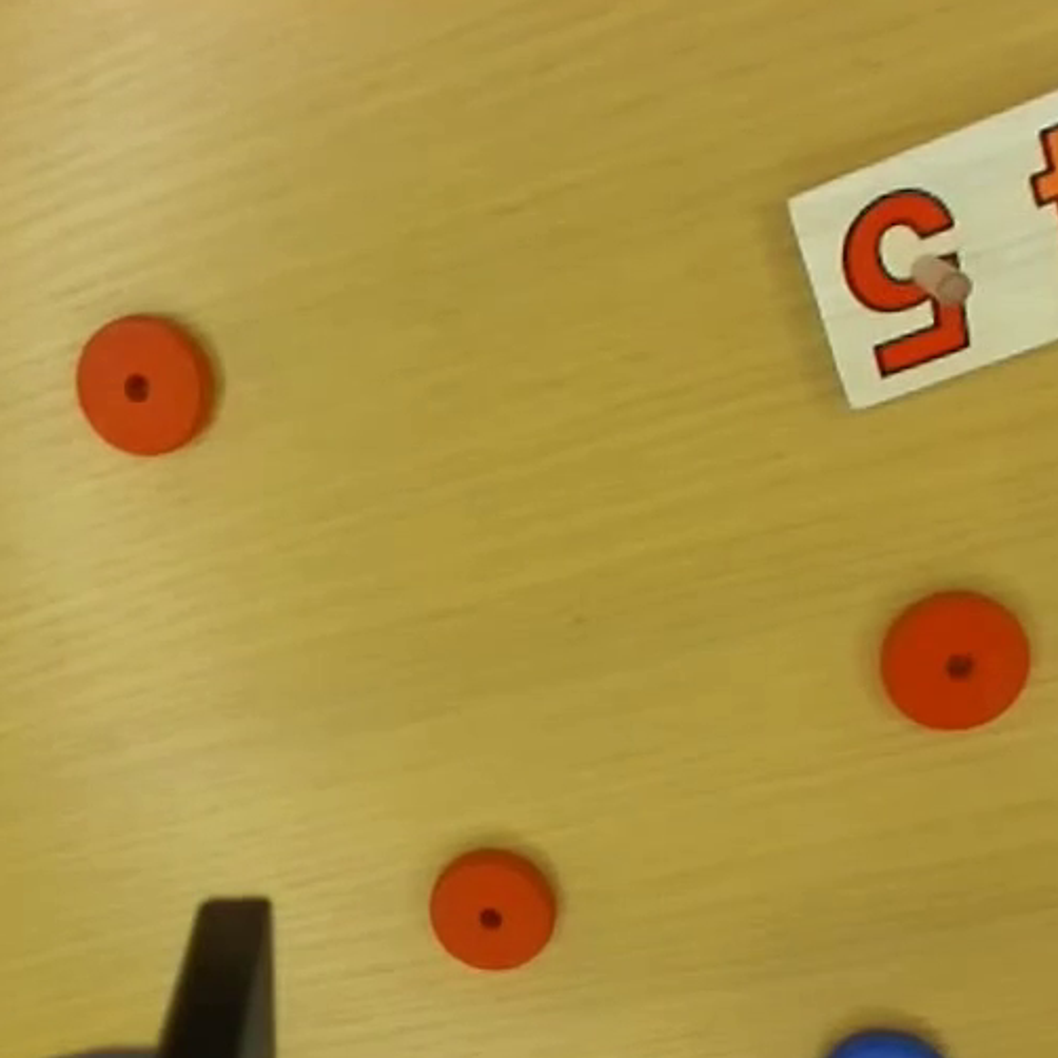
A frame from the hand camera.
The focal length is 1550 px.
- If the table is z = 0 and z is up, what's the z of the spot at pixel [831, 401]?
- 0 millimeters
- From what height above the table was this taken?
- 413 millimeters
